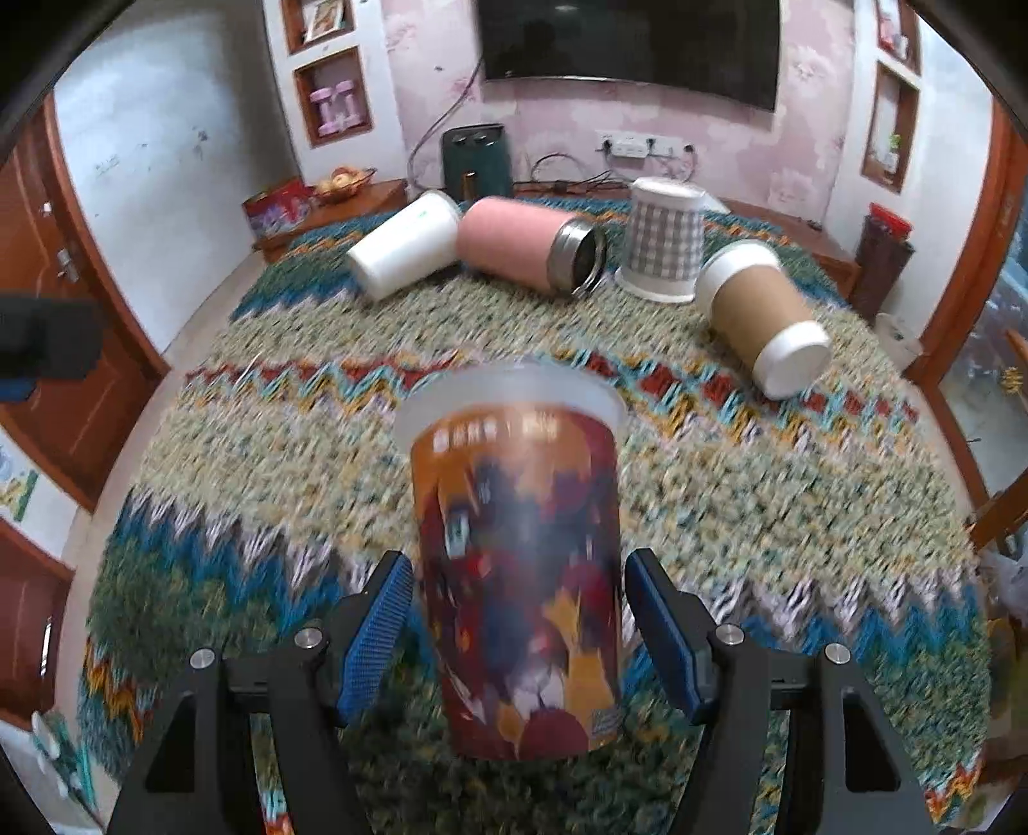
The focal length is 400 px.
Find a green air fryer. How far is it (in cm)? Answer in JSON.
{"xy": [476, 158], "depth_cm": 96.8}
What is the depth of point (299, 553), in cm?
17.6
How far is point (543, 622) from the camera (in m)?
0.094
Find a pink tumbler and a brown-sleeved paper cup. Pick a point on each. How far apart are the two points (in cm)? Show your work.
Pink tumbler: at (547, 250), depth ≈ 23.6 cm
Brown-sleeved paper cup: at (512, 448), depth ≈ 10.7 cm
Offset in the image plane ≈ 13.3 cm
Depth offset = 23.6 - 10.7 = 12.9 cm
Distance = √(offset in the image plane² + depth offset²) = √(13.3² + 12.9²) = 18.5 cm
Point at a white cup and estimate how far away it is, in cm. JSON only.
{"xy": [416, 241], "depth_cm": 26.3}
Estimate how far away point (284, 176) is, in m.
1.965
